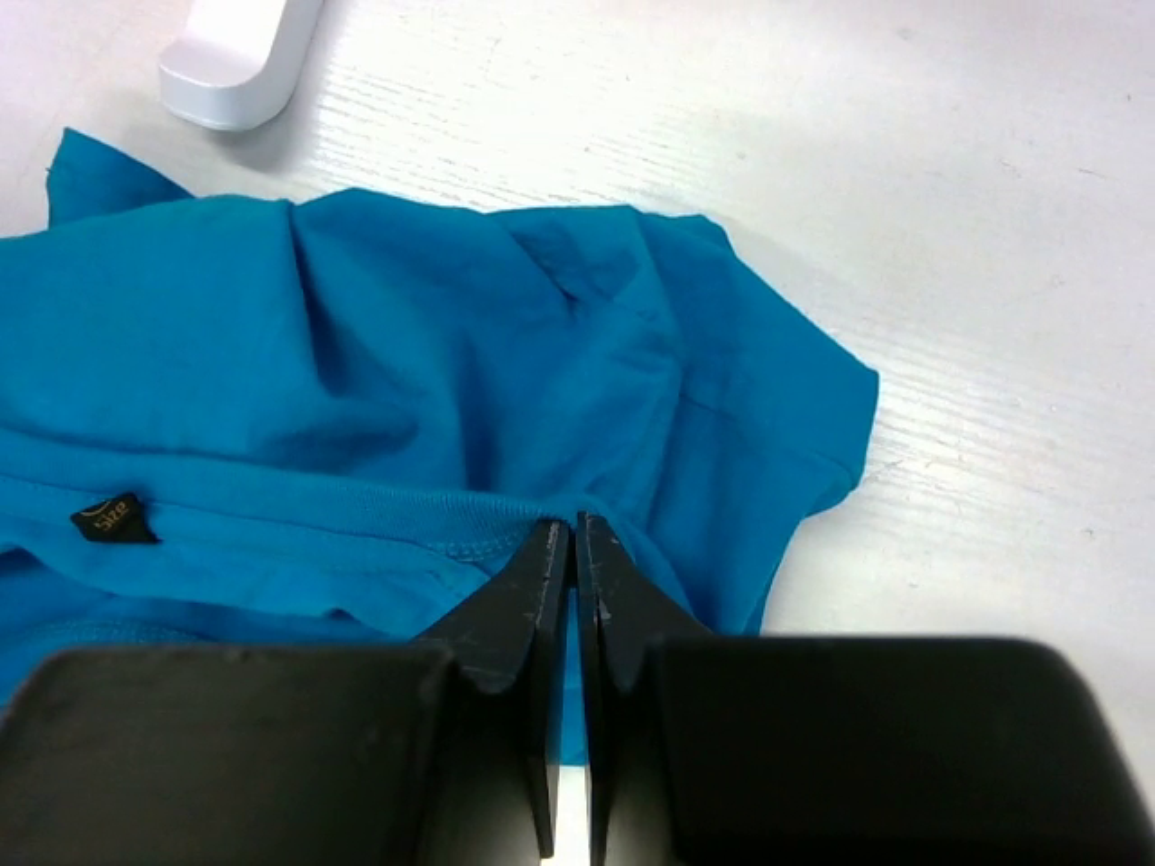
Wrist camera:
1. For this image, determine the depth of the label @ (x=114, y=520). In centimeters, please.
16.7cm
